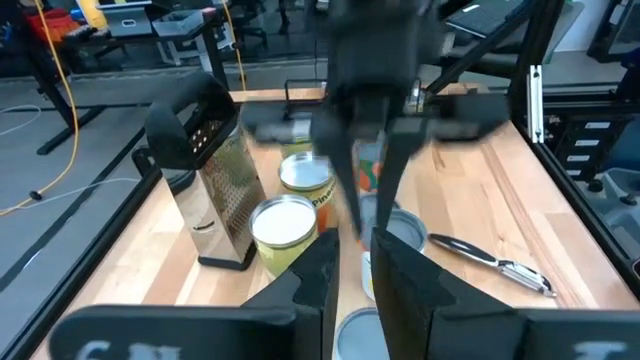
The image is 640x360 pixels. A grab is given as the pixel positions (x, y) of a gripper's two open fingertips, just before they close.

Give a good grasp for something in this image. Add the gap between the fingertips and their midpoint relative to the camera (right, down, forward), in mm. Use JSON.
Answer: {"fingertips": [[480, 280], [487, 244]], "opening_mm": 64, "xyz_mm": [215, 104, 429]}

